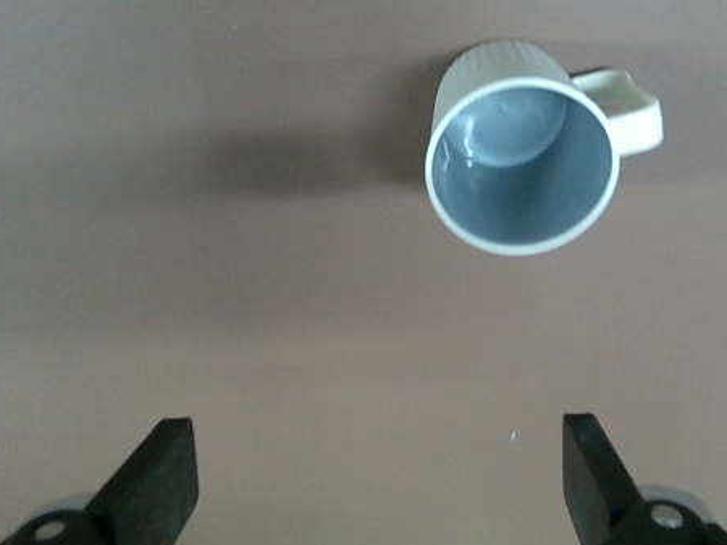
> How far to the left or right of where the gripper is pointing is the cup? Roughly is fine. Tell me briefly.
8 centimeters to the right or so.
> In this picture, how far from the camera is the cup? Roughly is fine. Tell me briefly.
It's roughly 36 centimeters from the lens.
